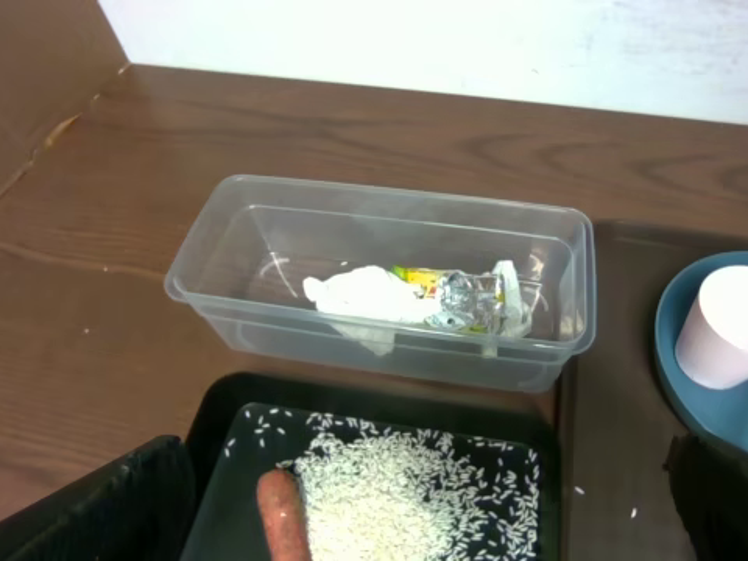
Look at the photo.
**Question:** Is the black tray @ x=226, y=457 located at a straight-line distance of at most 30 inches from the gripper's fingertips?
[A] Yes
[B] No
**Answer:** [A]

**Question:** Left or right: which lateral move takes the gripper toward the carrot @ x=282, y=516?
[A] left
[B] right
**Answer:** [A]

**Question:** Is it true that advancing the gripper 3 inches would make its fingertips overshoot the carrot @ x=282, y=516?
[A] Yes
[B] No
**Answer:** [B]

